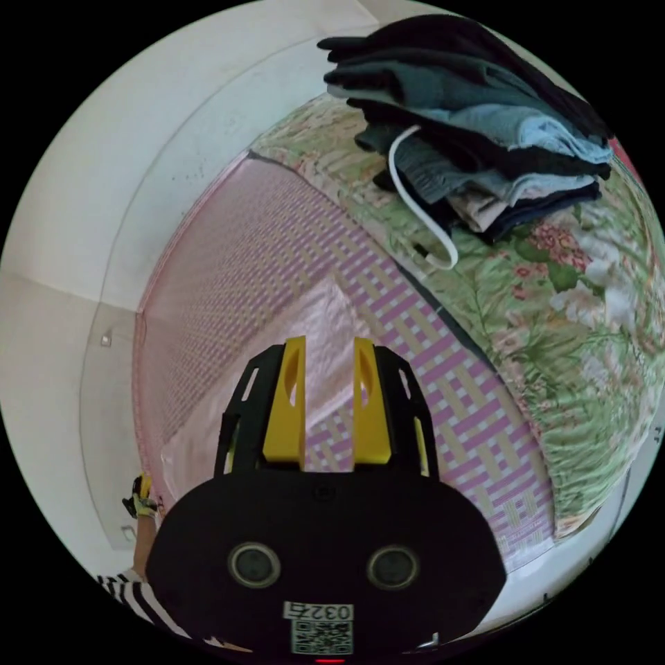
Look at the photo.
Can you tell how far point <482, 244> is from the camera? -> Approx. 19.4 centimeters.
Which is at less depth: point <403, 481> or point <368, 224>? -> Point <403, 481>.
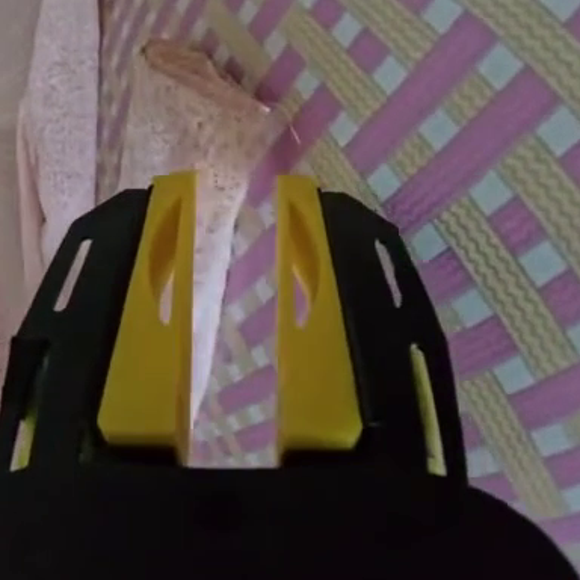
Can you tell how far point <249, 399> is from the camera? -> Approx. 25.1 centimeters.
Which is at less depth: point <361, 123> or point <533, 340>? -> Point <533, 340>.
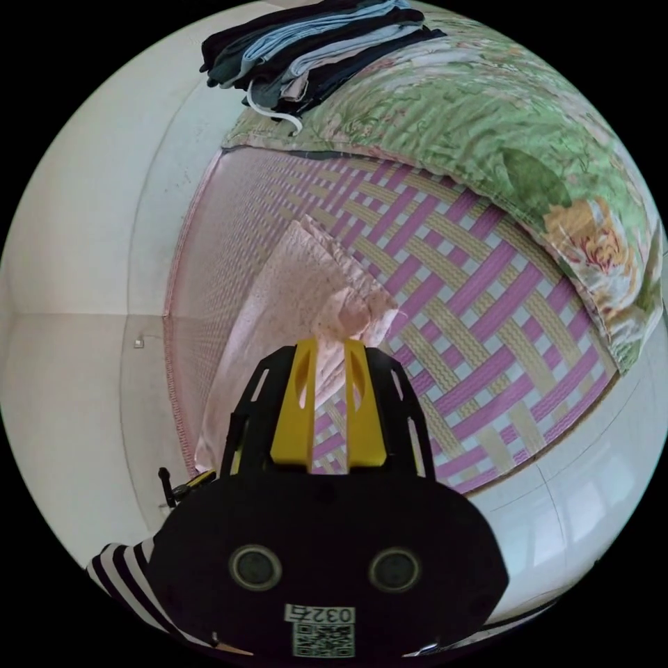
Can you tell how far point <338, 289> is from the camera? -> Approx. 20.7 centimeters.
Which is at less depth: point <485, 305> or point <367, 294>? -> Point <485, 305>.
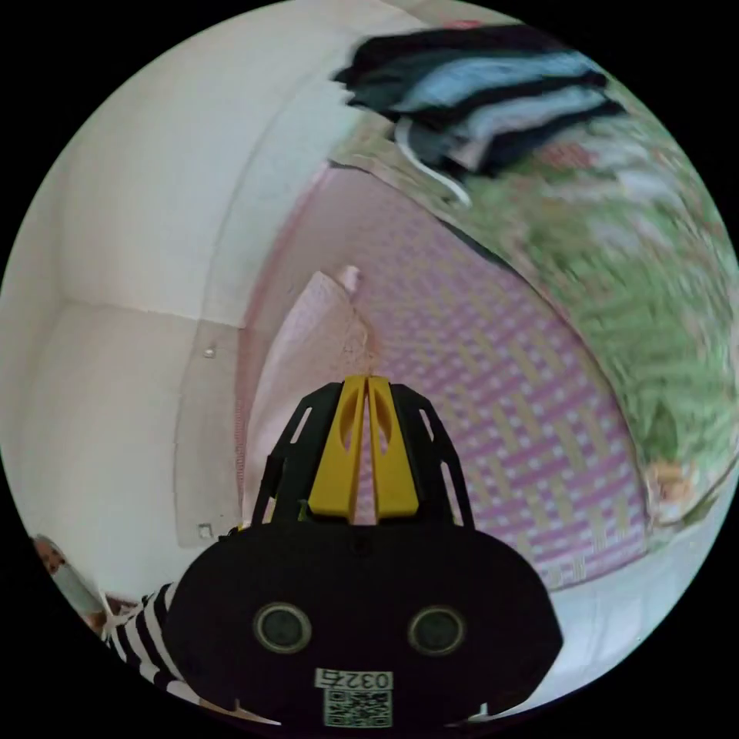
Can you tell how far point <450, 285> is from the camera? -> Approx. 31.6 centimeters.
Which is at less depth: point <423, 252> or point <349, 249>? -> Point <423, 252>.
